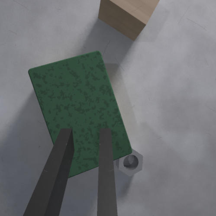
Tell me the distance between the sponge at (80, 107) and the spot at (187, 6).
Roughly 181 millimeters
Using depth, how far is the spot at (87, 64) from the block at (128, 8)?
Roughly 64 millimeters
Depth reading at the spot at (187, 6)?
Roughly 185 millimeters
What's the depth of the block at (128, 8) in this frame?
Roughly 137 millimeters
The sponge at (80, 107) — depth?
Roughly 128 millimeters
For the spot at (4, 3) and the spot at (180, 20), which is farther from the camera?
The spot at (180, 20)
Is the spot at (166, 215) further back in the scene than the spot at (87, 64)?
Yes
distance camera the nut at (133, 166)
Roughly 165 millimeters
